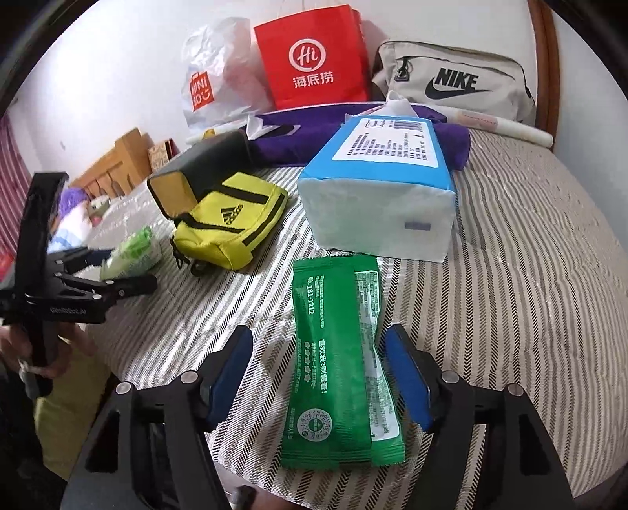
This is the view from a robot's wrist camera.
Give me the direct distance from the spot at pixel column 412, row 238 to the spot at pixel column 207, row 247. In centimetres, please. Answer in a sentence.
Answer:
Measured point to point, the spot at pixel column 412, row 238 and the spot at pixel column 207, row 247 are 13.5 cm apart.
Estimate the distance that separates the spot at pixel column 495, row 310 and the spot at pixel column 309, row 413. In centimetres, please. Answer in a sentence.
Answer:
Measured point to point, the spot at pixel column 495, row 310 and the spot at pixel column 309, row 413 are 11.8 cm apart.
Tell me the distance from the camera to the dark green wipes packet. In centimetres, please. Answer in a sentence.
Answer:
In this image, the depth of the dark green wipes packet is roughly 10.9 cm.
